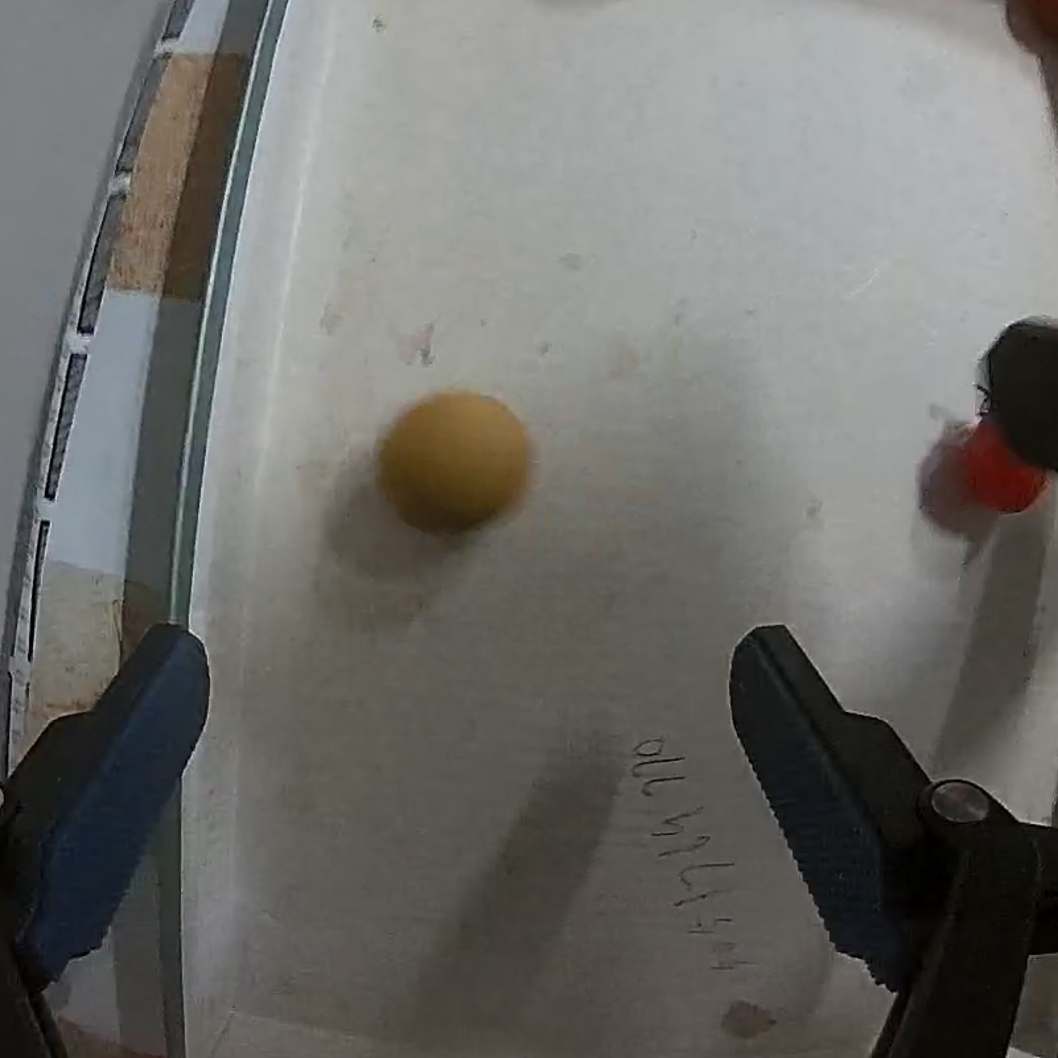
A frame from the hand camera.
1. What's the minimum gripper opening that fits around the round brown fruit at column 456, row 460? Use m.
It measures about 0.027 m.
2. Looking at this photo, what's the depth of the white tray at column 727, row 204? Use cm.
16.3 cm from the camera.
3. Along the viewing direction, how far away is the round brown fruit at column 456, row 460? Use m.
It's roughly 0.137 m from the lens.
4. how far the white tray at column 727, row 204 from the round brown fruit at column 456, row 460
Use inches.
Straight line: 3.2 in.
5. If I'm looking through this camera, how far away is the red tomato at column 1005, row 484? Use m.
Somewhere near 0.139 m.
